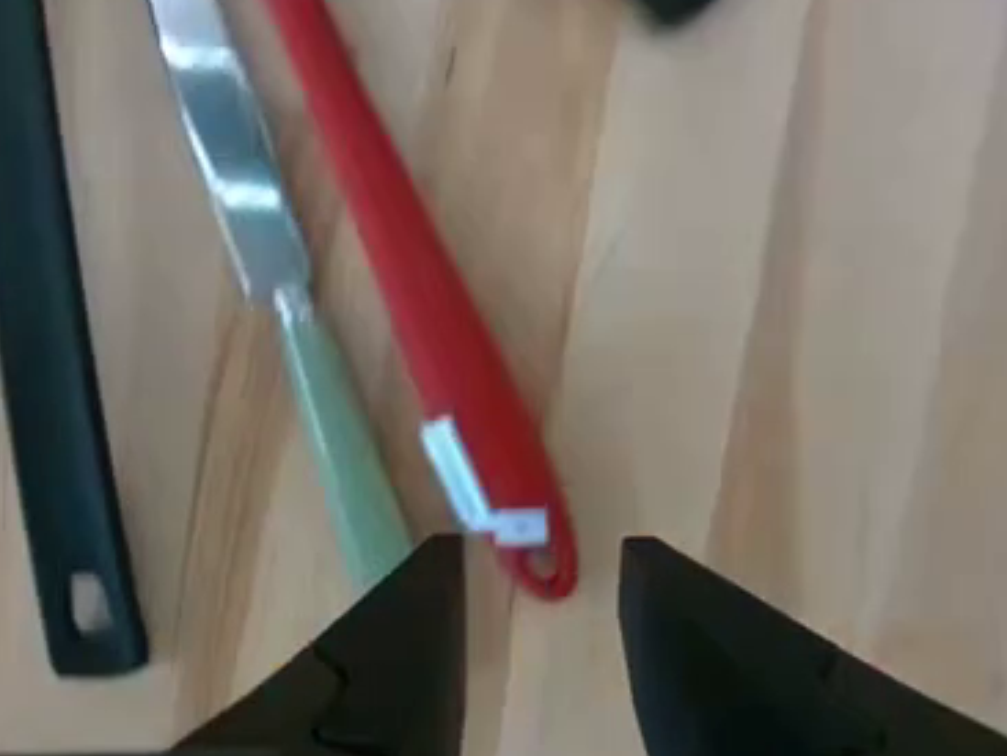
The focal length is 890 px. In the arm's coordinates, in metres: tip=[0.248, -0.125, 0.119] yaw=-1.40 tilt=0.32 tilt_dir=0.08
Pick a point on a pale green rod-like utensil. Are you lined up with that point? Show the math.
Pale green rod-like utensil: pixel (215, 94)
Where the gripper would land: (497, 486)
Offset right in the image ≈ -0.067 m
Offset up in the image ≈ 0.094 m
Image right, in the arm's axes = (cos(yaw), sin(yaw)) = (cos(-1.40), sin(-1.40)) = (0.170, -0.985)
Image up, in the arm's axes = (-sin(yaw), cos(yaw)) = (0.985, 0.170)
Move = offset right * image right + offset up * image up = -0.067 * (0.170, -0.985) + 0.094 * (0.985, 0.170) = (0.081, 0.082) m
Goal = tip + move = (0.248, -0.125) + (0.081, 0.082) = (0.329, -0.043) m
Length of the move = sqrt(0.081^2 + 0.082^2) = 0.115 m
Lined up (within 0.02 m)? 0.115 >= 0.02, so no
